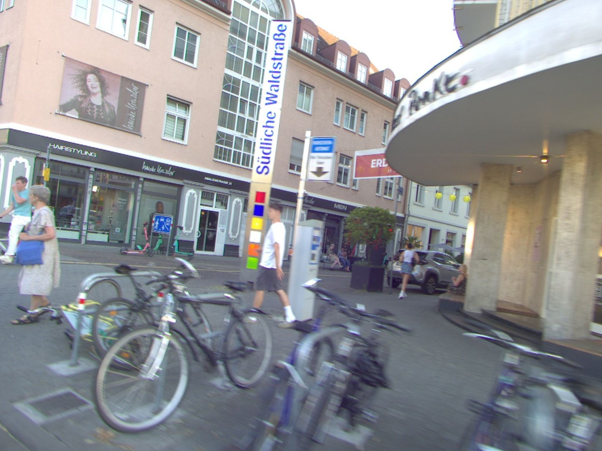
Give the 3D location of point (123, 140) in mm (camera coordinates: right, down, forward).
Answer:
(-7341, -3381, 15413)

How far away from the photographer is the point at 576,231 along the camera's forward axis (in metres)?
5.85

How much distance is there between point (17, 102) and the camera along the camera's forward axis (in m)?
13.2

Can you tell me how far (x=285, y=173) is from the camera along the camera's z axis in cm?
2062

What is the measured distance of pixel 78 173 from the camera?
16787 millimetres

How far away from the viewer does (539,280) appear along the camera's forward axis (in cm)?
875

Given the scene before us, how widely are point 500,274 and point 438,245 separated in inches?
925

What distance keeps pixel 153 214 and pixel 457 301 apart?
13.1m

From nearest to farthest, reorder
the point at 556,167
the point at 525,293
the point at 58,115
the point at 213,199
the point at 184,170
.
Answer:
the point at 556,167, the point at 525,293, the point at 58,115, the point at 184,170, the point at 213,199

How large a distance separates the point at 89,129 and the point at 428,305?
45.5 ft

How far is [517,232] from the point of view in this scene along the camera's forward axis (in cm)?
1026

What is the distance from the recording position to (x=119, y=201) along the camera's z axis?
1571 centimetres

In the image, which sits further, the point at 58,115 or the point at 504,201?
the point at 58,115

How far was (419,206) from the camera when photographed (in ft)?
94.1

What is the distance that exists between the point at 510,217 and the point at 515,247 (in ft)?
2.66

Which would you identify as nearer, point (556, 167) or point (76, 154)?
point (556, 167)

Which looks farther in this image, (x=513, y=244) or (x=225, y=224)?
(x=225, y=224)

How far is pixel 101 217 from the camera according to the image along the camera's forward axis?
2365cm

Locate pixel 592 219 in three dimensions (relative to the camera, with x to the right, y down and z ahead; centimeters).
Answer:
(463, -9, 593)

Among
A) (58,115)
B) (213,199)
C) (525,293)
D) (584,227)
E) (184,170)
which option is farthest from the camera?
(213,199)

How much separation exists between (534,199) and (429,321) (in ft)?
16.3

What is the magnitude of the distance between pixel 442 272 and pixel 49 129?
15.4 meters

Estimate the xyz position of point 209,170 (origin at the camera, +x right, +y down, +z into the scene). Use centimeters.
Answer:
(-438, -255, 1780)
